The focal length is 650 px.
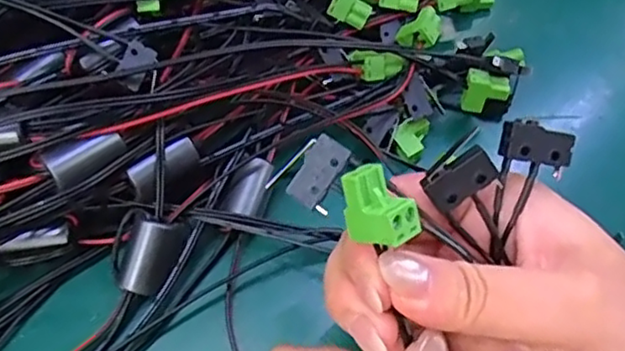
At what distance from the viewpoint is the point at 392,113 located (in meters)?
0.279

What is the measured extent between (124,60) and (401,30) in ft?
0.420

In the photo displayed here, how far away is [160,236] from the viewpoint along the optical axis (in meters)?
0.244

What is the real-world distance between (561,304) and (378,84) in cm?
14.2

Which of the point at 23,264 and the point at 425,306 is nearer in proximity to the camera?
the point at 425,306

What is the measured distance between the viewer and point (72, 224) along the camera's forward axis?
0.254m

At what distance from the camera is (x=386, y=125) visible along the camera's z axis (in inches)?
11.01

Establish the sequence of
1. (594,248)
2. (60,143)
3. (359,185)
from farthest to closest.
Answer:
(60,143)
(594,248)
(359,185)

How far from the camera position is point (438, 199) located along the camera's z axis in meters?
0.177

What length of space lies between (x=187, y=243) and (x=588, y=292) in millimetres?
150

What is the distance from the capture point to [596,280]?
0.533 feet

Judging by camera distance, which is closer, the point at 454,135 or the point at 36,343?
the point at 36,343

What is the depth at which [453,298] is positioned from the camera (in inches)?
6.46

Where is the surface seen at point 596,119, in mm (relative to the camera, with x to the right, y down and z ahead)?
(133, -26, 303)

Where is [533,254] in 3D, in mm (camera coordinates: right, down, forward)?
(62, 22, 182)

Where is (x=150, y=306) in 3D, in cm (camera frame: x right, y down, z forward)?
(-6.2, 5.0, 24.9)

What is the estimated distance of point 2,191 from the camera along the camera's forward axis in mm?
230

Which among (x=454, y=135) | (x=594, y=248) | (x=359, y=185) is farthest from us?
(x=454, y=135)

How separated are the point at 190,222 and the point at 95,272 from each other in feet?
0.145

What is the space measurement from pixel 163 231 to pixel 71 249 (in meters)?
0.039

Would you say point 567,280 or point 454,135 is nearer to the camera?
point 567,280

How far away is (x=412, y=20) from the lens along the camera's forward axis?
0.298 meters
